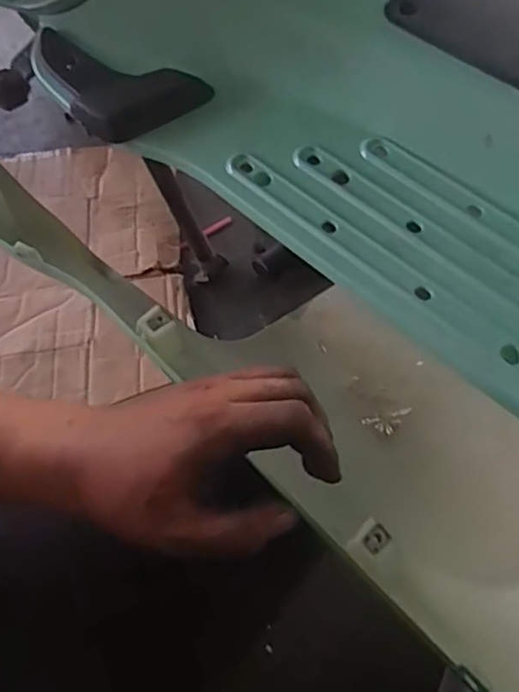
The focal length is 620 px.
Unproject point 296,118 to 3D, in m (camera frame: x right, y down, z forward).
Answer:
(0.027, -0.171, 0.445)

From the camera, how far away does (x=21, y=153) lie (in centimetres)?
90.0

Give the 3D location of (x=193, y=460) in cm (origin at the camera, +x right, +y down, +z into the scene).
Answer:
(-3.1, 5.1, 29.4)

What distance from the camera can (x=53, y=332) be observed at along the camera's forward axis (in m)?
0.783

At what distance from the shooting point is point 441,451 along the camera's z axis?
0.508 metres

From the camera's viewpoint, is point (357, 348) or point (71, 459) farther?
point (357, 348)

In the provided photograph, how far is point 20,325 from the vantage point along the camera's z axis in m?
0.783

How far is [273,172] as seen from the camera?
432mm

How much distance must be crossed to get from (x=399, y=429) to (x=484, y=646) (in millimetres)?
156

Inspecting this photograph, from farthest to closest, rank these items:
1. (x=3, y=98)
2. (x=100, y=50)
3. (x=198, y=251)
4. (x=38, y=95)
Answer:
1. (x=38, y=95)
2. (x=198, y=251)
3. (x=3, y=98)
4. (x=100, y=50)

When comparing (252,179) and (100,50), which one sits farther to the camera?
(100,50)

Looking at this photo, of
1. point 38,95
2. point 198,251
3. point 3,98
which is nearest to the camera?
point 3,98

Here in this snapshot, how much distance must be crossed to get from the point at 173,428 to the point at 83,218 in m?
0.632

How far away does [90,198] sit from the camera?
85.4 centimetres

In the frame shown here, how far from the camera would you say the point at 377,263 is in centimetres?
40.3

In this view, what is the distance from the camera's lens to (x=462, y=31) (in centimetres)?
39.1

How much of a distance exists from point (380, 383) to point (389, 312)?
154 mm

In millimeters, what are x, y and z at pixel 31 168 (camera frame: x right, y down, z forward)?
(-334, -261, 876)

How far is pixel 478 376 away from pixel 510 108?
17.3 centimetres

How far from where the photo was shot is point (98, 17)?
1.494 feet

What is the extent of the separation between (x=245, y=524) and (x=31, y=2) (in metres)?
0.429

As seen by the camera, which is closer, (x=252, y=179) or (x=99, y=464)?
(x=99, y=464)

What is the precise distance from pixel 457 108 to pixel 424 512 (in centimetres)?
29.3
